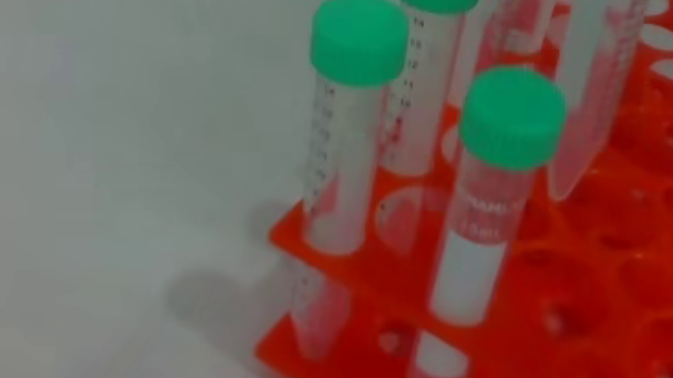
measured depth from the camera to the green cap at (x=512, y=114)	22.3 centimetres
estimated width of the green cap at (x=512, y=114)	2.0 centimetres
